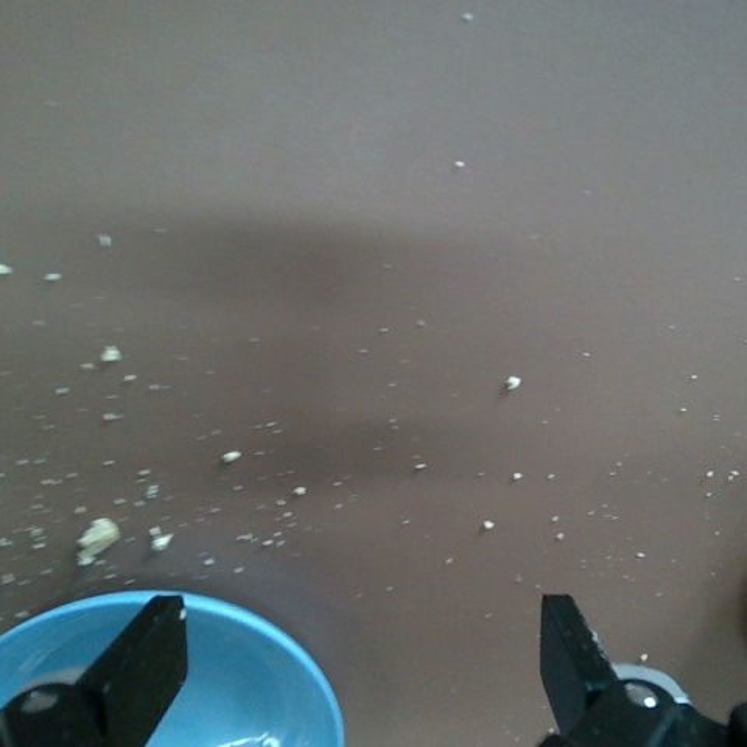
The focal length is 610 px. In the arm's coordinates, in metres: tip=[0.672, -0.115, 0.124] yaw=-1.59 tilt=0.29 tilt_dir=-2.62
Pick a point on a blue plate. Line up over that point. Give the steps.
Blue plate: pixel (254, 691)
Spot straight below the gripper: (338, 420)
Error right in the image: about -0.053 m
Error up in the image: about -0.145 m
Image right, in the arm's axes = (cos(yaw), sin(yaw)) = (cos(-1.59), sin(-1.59)) = (-0.019, -1.000)
Image up, in the arm's axes = (-sin(yaw), cos(yaw)) = (1.000, -0.019)
Move = error right * image right + error up * image up = -0.053 * (-0.019, -1.000) + (-0.145) * (1.000, -0.019) = (-0.144, 0.056) m
Goal = tip + move = (0.672, -0.115) + (-0.144, 0.056) = (0.528, -0.059) m
Length of the move = sqrt((-0.144)^2 + 0.056^2) = 0.155 m
Lined up to begin with (within 0.02 m)? 0.155 >= 0.02, so no
